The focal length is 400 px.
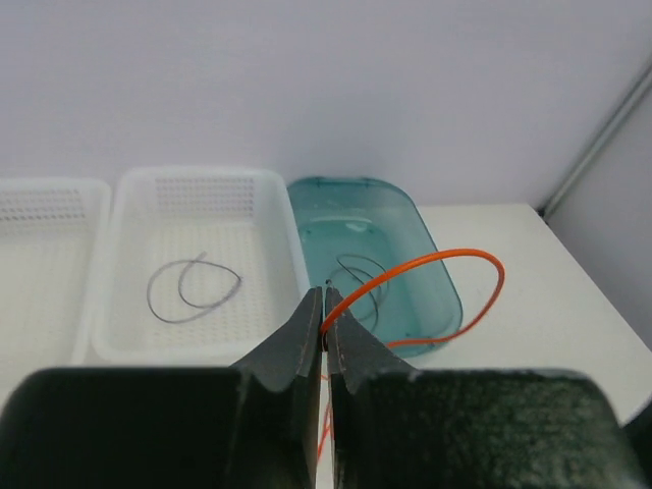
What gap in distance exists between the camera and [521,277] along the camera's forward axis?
791 millimetres

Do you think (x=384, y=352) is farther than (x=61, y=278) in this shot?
No

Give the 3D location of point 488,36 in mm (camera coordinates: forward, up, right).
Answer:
(624, 338, 252)

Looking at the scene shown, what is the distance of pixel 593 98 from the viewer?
773 mm

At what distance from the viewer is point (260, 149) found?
684 mm

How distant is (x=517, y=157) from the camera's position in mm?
848

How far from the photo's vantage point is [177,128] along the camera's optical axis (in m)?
0.619

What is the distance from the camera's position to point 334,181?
766mm

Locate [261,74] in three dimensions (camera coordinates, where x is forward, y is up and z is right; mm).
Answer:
(585, 259, -99)

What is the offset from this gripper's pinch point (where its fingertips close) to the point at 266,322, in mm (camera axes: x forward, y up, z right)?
(464, -92, -93)

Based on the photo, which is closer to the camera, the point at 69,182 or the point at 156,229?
the point at 69,182

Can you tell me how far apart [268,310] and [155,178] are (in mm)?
286

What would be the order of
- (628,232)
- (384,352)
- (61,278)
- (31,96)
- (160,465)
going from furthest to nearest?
(628,232)
(61,278)
(31,96)
(384,352)
(160,465)

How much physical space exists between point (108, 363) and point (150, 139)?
1.157 ft

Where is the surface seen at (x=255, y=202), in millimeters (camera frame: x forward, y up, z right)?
(729, 88, -133)

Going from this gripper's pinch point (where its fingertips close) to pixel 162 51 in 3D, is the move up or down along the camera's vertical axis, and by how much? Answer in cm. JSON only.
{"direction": "up", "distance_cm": 28.3}

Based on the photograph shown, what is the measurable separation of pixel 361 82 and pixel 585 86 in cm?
44.9

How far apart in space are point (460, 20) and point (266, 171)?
15.27 inches

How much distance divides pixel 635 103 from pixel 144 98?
0.900 meters

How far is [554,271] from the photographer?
0.820 m

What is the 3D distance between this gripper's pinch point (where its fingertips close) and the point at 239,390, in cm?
11.7

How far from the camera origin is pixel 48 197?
0.610 m

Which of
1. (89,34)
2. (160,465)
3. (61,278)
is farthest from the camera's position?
(61,278)

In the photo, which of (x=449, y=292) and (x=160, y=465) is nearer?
(x=160, y=465)

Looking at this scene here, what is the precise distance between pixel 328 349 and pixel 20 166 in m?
0.714

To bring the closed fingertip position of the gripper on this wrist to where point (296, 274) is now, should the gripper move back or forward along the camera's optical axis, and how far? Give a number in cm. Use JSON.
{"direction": "forward", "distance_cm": 42.1}

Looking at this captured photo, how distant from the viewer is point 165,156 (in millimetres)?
650
